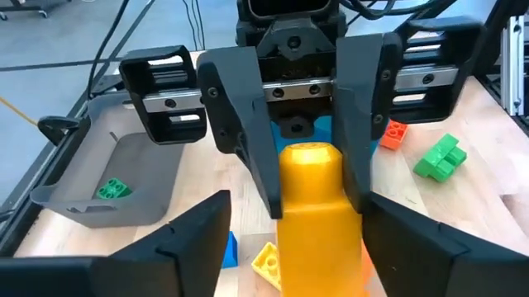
(1) To grab the green studded plastic block @ (440, 162) from the side while staying clear of the small yellow plastic block @ (265, 263), approach from its left or right side, camera's view?
Solution: right
(2) When the wrist drifts left in the image from above the green studded plastic block @ (440, 162), is it going away from or toward the small yellow plastic block @ (265, 263)?
Solution: toward
